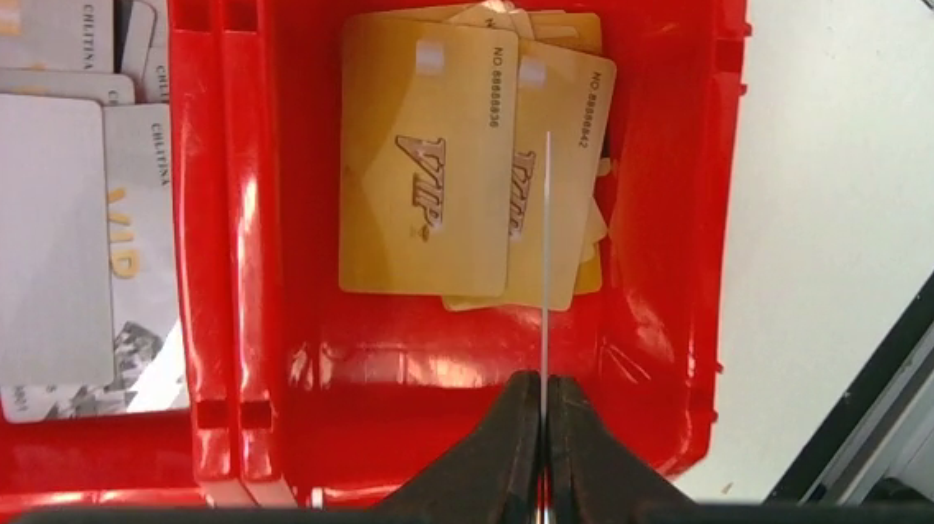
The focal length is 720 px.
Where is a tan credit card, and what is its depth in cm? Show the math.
Location: (428, 71)
Edge pixels: (420, 292), (431, 23)
Apparent size = sqrt((431 - 420)^2 + (292 - 23)^2) = 269 px
Physical size ≈ 8.4 cm
Depth = focal length * physical size / apparent size = 720 * 8.4 / 269 = 22.5 cm
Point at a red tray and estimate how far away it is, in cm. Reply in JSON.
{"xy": [344, 383], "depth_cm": 24.3}
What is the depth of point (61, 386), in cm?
21.6
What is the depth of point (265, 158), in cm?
15.6
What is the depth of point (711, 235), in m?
0.182
